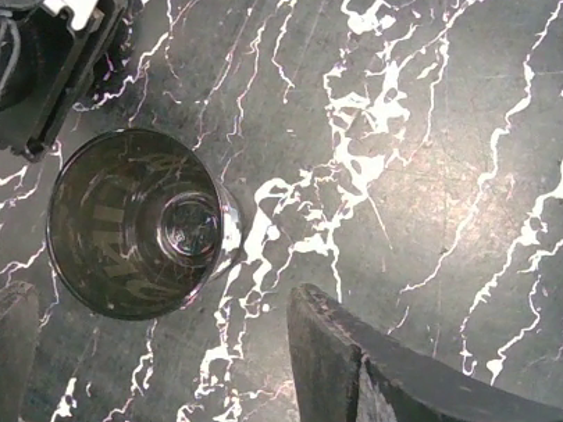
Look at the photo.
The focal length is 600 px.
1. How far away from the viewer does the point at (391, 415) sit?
Around 8 centimetres.
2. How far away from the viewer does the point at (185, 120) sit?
Around 37 centimetres.
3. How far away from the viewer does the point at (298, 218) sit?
Around 35 centimetres.
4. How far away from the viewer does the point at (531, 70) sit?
Around 34 centimetres.
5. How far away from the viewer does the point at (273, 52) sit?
Around 36 centimetres.
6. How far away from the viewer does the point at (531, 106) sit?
Around 33 centimetres.
